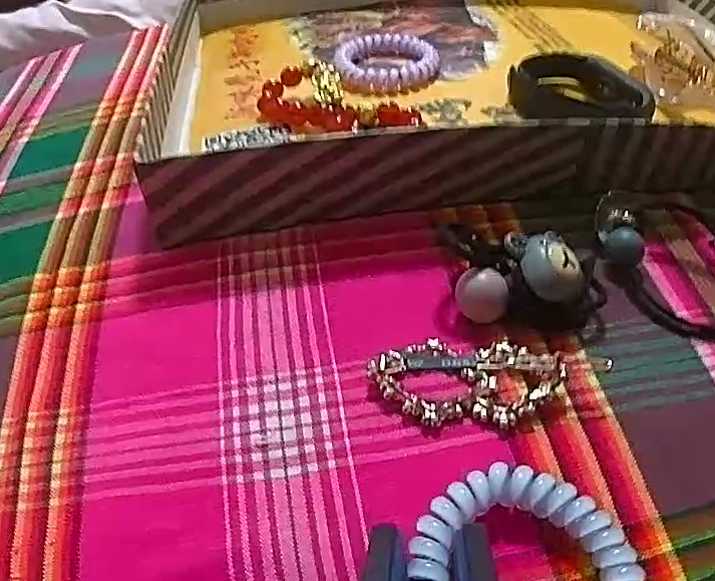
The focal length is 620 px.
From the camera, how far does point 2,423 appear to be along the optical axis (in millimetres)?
159

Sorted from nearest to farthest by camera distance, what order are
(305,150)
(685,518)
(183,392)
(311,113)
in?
(685,518)
(183,392)
(305,150)
(311,113)

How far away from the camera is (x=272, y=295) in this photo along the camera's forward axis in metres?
0.188

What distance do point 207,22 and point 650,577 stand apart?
0.374 m

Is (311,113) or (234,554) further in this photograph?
(311,113)

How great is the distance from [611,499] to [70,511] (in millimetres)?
136

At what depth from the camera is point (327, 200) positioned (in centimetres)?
20.3

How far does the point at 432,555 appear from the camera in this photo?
4.53 inches

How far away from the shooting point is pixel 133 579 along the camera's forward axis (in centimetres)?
12.6

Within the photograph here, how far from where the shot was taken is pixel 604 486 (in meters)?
0.136

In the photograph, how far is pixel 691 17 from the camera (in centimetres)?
35.1

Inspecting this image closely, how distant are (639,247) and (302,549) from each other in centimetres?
13.8

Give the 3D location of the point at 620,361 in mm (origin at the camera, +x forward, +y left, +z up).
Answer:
(164, -75, -19)

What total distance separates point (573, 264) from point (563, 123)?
5.5cm

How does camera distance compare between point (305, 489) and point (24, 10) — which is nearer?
point (305, 489)

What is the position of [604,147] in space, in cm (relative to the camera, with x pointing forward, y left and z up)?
(20.1, -8.4, 5.3)

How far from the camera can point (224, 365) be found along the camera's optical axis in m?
0.170

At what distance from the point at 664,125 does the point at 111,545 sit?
0.216 meters

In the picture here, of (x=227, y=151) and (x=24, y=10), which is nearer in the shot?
(x=227, y=151)

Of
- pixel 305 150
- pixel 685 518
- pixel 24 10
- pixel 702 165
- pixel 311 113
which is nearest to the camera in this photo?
pixel 685 518

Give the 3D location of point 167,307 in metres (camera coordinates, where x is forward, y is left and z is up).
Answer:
(0.187, 0.059, -0.004)

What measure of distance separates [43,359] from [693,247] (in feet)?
0.735

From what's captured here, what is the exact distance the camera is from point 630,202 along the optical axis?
217 millimetres
